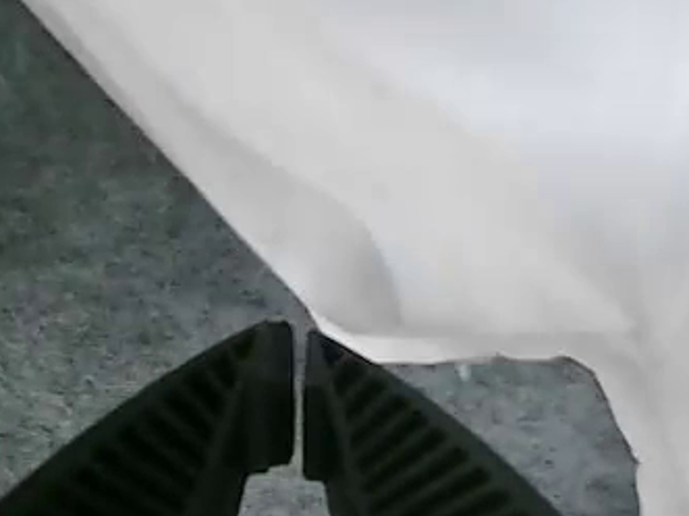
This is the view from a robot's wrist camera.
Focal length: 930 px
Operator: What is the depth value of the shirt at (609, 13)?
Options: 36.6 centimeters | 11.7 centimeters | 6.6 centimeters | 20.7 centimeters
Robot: 11.7 centimeters
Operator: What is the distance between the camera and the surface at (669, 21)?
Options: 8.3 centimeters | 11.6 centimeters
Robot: 11.6 centimeters
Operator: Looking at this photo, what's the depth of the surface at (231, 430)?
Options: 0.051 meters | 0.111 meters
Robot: 0.111 meters
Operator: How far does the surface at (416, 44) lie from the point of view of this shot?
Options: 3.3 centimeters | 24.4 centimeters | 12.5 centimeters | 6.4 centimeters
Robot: 12.5 centimeters
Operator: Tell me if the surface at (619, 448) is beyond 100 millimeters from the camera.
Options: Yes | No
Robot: Yes
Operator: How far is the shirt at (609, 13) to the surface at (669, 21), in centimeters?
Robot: 0.8 centimeters
